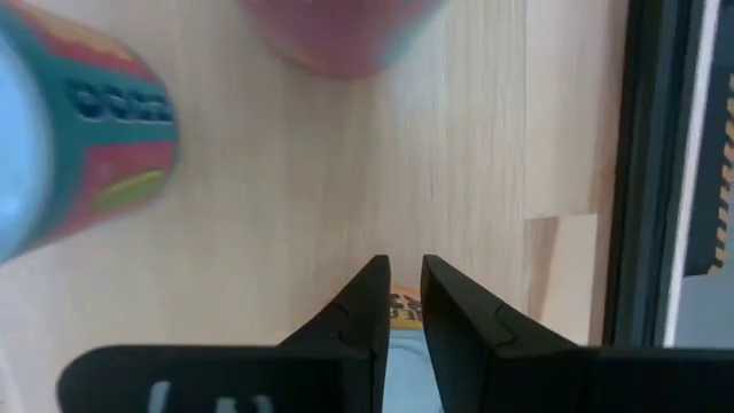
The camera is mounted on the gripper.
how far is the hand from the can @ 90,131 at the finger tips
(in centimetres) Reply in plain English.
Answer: I estimate 8.7cm.
